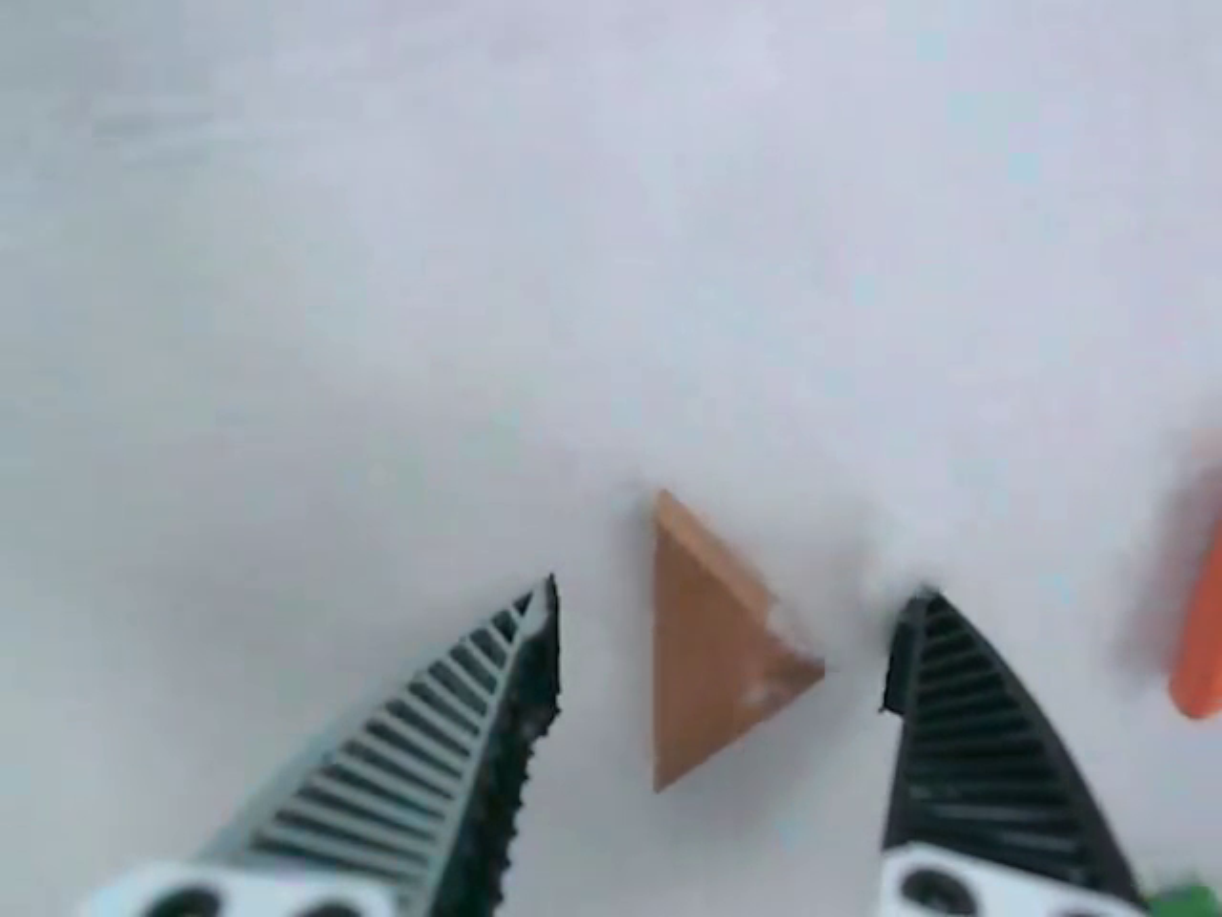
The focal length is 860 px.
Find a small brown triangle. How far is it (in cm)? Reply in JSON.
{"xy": [716, 640], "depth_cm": 12.7}
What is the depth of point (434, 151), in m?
0.12
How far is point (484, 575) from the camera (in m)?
0.14
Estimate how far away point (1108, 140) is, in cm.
9.9
